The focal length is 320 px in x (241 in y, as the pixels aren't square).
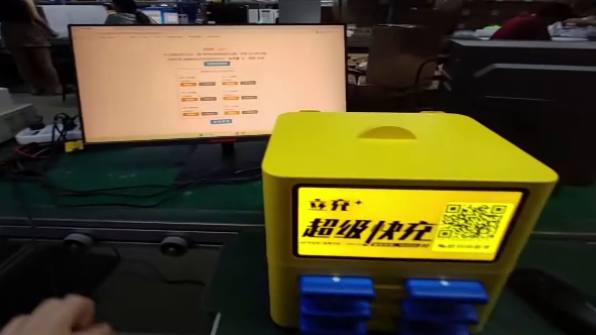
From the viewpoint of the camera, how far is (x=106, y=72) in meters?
0.58

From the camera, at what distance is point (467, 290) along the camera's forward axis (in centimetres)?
34.4

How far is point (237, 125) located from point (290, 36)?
0.27 m

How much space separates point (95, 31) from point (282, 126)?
495 millimetres

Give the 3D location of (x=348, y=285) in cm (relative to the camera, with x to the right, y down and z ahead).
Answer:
(4.7, 14.2, 34.7)

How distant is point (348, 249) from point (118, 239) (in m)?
0.46

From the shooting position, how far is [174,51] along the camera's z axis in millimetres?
580

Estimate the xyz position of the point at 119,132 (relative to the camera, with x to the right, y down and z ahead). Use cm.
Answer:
(-36.6, -9.6, 64.8)

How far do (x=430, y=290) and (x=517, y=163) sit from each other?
0.581 ft

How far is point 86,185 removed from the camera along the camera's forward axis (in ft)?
2.18

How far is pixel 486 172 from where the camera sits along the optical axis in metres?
0.26

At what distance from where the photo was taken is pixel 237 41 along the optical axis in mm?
584

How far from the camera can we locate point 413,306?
0.36 meters

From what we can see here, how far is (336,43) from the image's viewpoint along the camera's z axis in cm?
60.8

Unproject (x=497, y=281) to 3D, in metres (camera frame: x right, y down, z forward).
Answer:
(0.193, 0.141, 0.356)

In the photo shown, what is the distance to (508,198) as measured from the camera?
0.27 m
